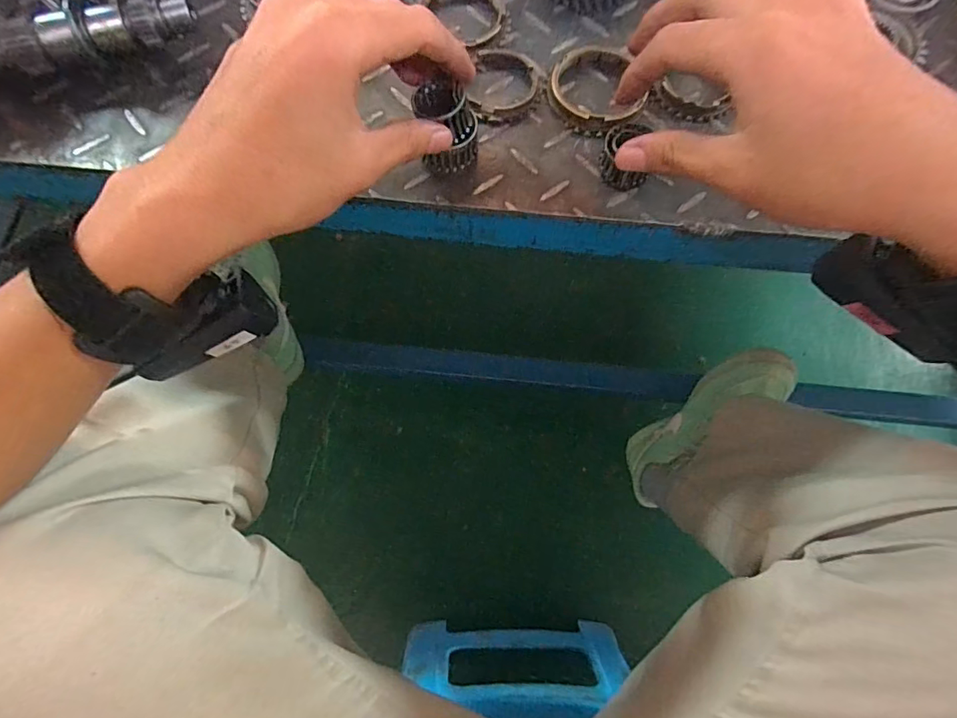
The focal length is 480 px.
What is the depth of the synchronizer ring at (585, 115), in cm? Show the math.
Opposite edges: (549, 101), (629, 61)
Physical size ≈ 5.6 cm
Apparent size = √((629 − 549)² + (101 − 61)²) = 89 px
Depth = focal length × physical size ÷ apparent size = 480 × 5.6 ÷ 89 = 30.2 cm
